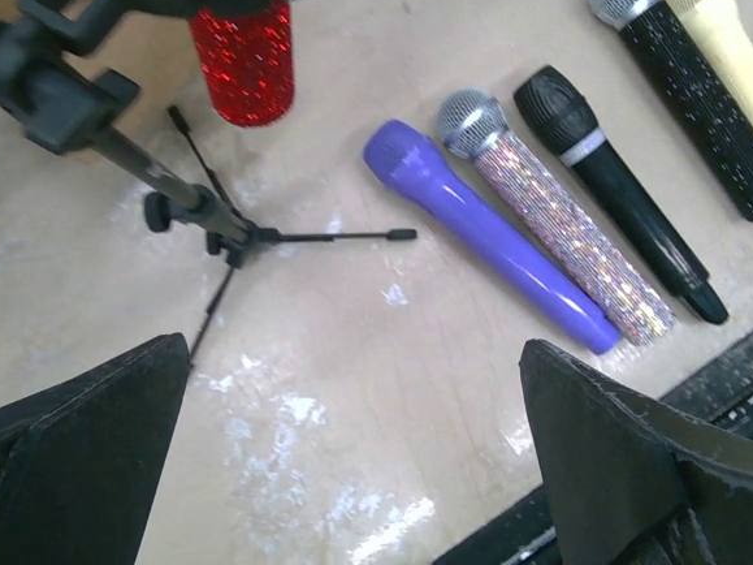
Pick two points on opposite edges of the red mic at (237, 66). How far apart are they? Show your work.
Physical span ≈ 3.7 cm
Edges: (202, 71), (292, 59)
Apparent span = √((292 - 202)² + (71 - 59)²) = 91 px
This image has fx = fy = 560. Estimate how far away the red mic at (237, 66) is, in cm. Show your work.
Depth = focal length · physical span / apparent span = 560 · 3.7 / 91 = 22.8 cm
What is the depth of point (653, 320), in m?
0.40
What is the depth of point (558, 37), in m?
0.46
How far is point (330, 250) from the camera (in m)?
0.43
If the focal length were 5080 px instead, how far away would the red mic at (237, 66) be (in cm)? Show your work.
Depth = focal length · physical span / apparent span = 5080 · 3.7 / 91 = 206.5 cm
